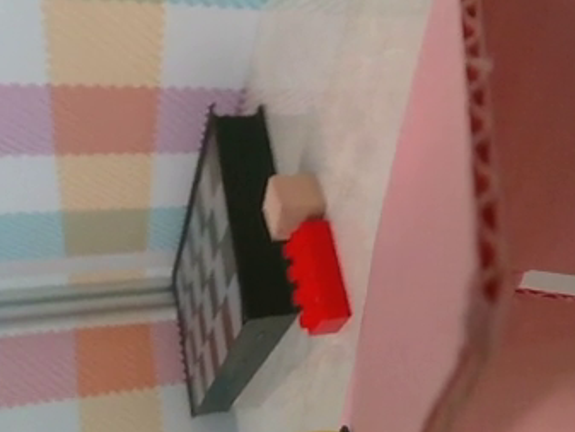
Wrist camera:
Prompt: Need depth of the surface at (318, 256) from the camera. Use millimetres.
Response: 406

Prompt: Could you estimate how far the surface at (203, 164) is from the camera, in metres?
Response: 0.592

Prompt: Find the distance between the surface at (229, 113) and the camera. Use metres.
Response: 0.633

